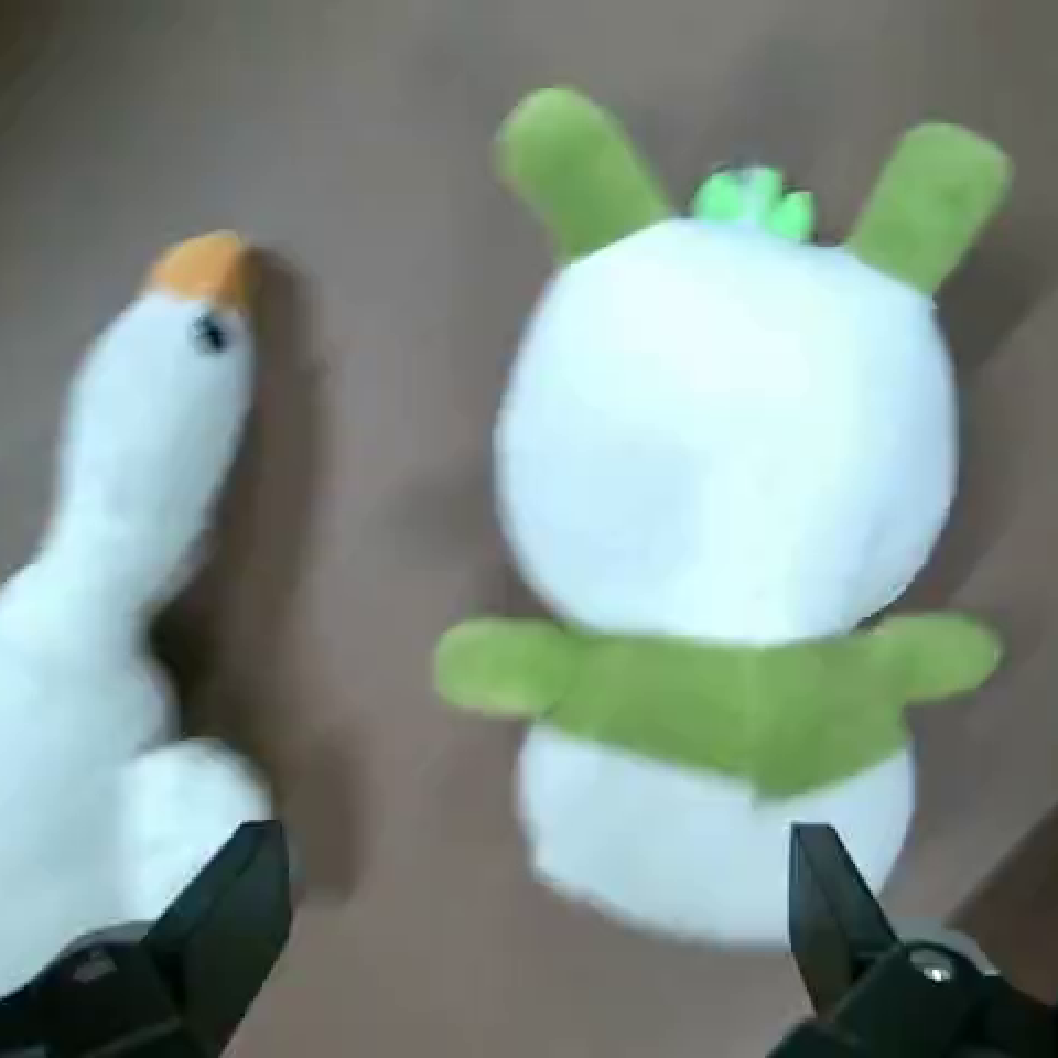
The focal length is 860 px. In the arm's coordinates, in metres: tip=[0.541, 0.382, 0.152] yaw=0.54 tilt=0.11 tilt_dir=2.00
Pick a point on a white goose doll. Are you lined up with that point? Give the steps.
White goose doll: pixel (73, 618)
Spot straight below the gripper: (558, 730)
Offset right in the image ≈ -0.138 m
Offset up in the image ≈ 0.030 m
Image right, in the arm's axes = (cos(yaw), sin(yaw)) = (cos(0.54), sin(0.54)) = (0.858, 0.514)
Image up, in the arm's axes = (-sin(yaw), cos(yaw)) = (-0.514, 0.858)
Move = offset right × image right + offset up × image up = -0.138 × (0.858, 0.514) + 0.030 × (-0.514, 0.858) = (-0.134, -0.045) m
Goal = tip + move = (0.541, 0.382) + (-0.134, -0.045) = (0.407, 0.337) m
Length of the move = √((-0.134)² + (-0.045)²) = 0.141 m
Lined up (within 0.02 m)? 0.141 ≥ 0.02, so no
